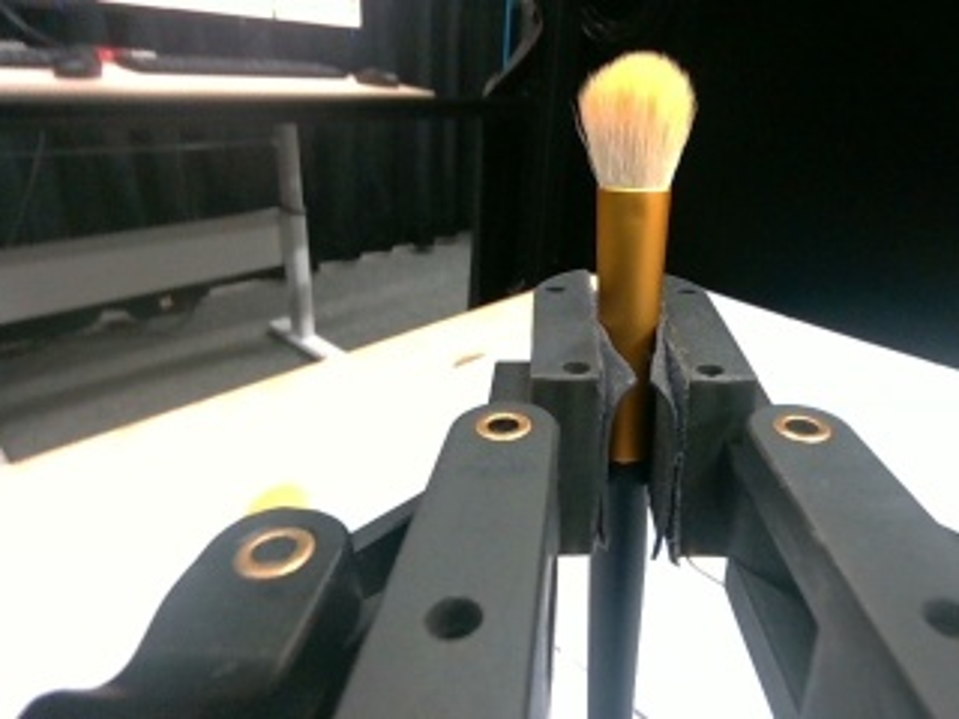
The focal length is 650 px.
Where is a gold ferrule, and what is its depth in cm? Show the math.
Position in the image: (633, 211)
Opposite edges: (633, 190), (633, 459)
Apparent span = 459 - 190 = 269 px
Physical span ≈ 4.2 cm
Depth = focal length * physical span / apparent span = 650 * 4.2 / 269 = 10.1 cm
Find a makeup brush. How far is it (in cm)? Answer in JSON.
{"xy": [636, 106], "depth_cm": 9.1}
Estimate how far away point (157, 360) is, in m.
1.703
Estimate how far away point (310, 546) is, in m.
0.060
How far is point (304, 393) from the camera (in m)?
0.436
